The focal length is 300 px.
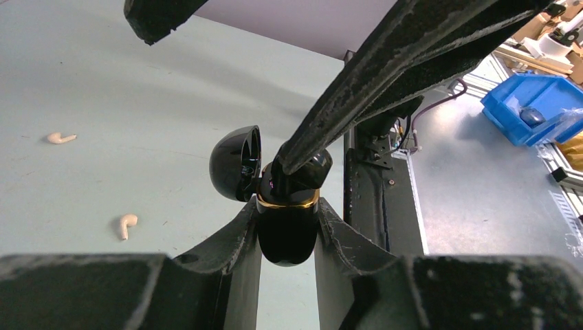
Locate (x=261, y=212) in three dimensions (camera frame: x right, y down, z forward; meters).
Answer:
(-0.011, 0.016, 0.102)

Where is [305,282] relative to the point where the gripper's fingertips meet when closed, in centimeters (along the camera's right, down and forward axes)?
(1.7, 13.1, 22.8)

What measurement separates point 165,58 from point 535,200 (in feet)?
2.648

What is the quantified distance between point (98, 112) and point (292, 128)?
0.320m

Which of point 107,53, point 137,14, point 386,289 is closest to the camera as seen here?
point 386,289

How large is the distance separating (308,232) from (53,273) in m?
0.079

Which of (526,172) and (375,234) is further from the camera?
(526,172)

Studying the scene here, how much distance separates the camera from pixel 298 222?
10.2cm

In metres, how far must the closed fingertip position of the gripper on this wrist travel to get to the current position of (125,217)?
0.298

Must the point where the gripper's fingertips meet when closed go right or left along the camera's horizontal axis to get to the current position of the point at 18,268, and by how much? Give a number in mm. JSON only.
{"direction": "left", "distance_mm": 29}

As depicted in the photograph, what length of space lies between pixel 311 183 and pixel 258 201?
20 mm

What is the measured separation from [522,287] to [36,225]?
1.467 ft

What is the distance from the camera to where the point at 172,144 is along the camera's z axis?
0.461 metres

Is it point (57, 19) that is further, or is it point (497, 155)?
point (497, 155)

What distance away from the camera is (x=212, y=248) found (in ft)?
0.276

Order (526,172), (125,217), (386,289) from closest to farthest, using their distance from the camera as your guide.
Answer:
(386,289), (125,217), (526,172)

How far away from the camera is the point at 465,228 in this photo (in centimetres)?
50.2

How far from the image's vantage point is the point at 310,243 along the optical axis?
0.106 m

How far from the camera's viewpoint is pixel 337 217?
11.5cm

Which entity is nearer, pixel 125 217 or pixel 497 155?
pixel 125 217

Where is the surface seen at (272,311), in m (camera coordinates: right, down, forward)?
(-0.025, 0.171, 0.345)

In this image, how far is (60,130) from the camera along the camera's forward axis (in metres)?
0.424

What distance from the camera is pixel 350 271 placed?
0.060 metres

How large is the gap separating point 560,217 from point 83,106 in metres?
0.901

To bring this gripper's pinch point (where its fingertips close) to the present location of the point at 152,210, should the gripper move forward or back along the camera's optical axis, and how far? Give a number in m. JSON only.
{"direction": "forward", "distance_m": 0.236}

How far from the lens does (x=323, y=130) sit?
73mm

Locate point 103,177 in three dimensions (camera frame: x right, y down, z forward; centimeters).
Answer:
(-25.6, 1.7, 39.6)
